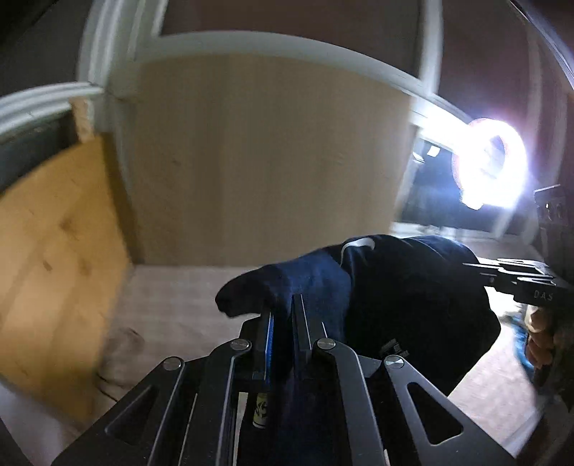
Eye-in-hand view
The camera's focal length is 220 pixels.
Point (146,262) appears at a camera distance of 40.6cm.
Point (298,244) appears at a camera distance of 46.6cm.
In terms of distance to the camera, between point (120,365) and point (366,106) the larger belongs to point (366,106).
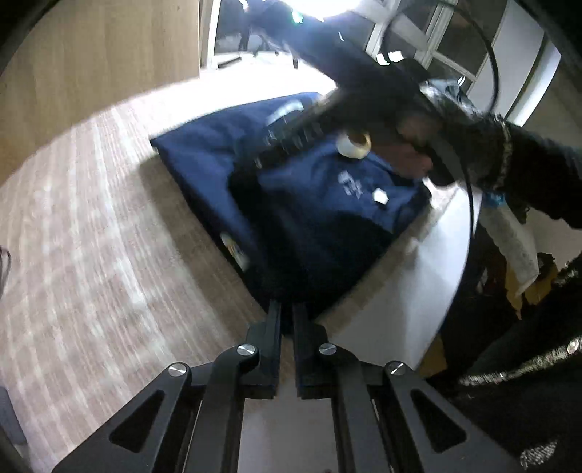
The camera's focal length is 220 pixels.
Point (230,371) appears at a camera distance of 6.8cm.
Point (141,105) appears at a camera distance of 31.2cm.
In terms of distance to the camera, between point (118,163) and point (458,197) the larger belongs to point (458,197).
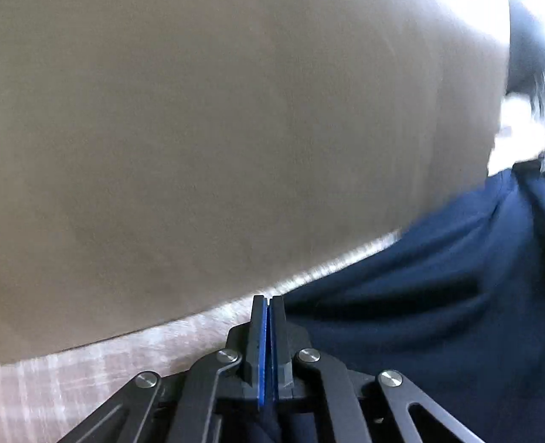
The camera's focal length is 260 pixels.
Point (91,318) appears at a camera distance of 14.0cm.
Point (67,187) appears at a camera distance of 9.4cm.
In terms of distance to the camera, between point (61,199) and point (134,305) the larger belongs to point (134,305).
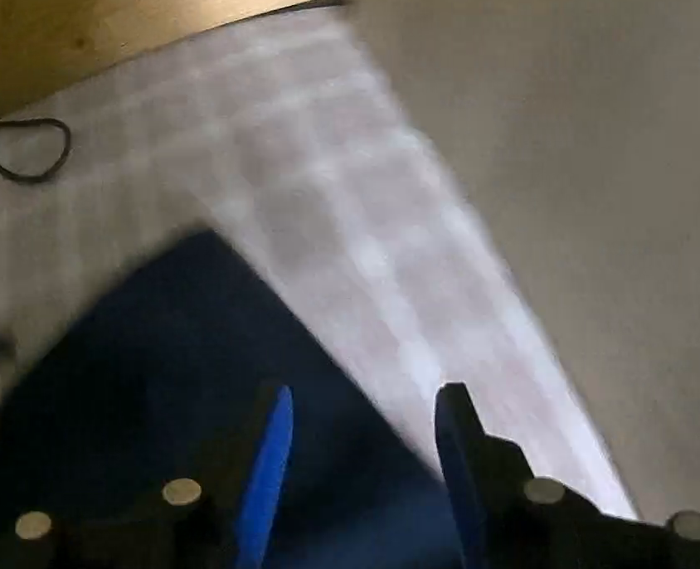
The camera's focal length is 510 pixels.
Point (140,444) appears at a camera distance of 19.6cm.
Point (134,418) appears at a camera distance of 20.2cm.
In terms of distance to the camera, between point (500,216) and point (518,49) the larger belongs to point (500,216).
